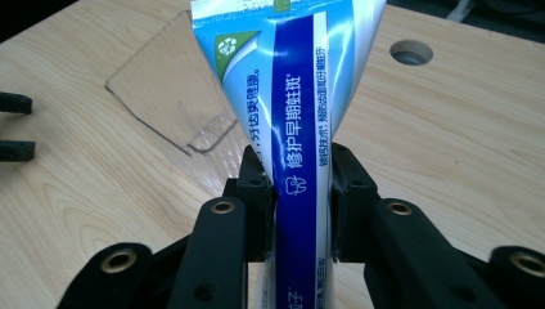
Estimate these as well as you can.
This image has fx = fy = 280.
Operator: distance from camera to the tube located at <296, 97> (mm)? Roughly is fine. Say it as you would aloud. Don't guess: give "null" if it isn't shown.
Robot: Seventy-eight millimetres.
